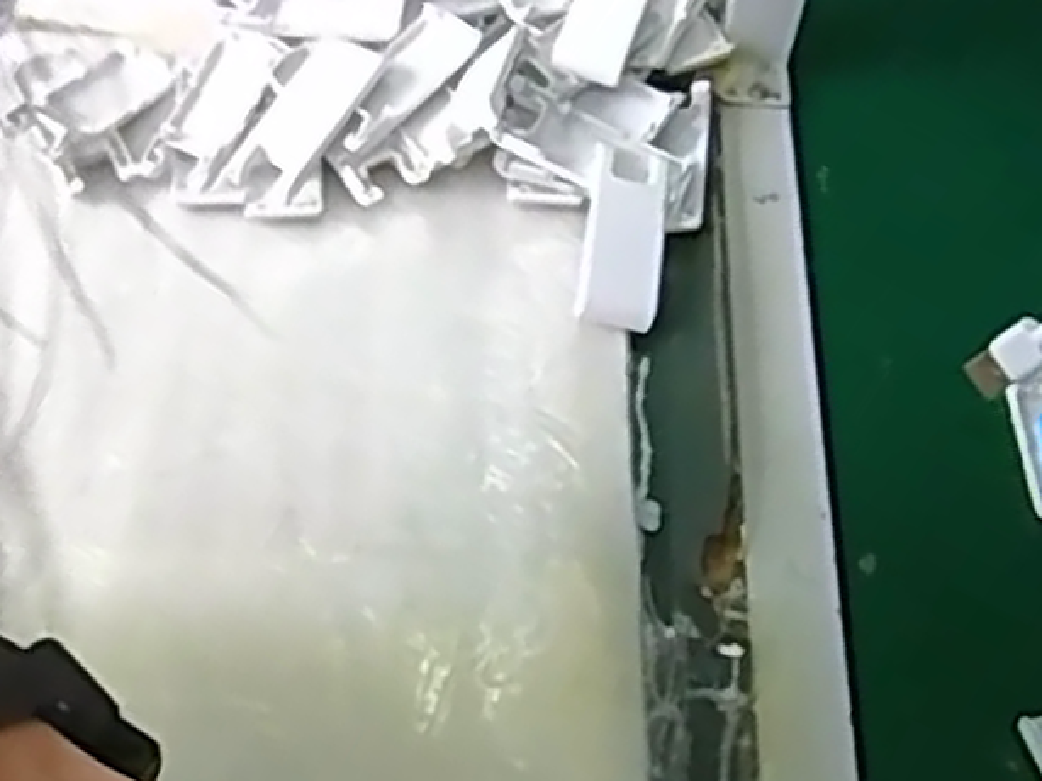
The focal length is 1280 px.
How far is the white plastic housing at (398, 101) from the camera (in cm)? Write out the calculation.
Opposite edges: (459, 17), (347, 190)
Physical size ~ 11.2 cm
Size in pixels = sqrt((459 - 347)**2 + (190 - 17)**2) = 206 px
Depth = focal length * physical size / size in pixels = 1280 * 11.2 / 206 = 69.6 cm
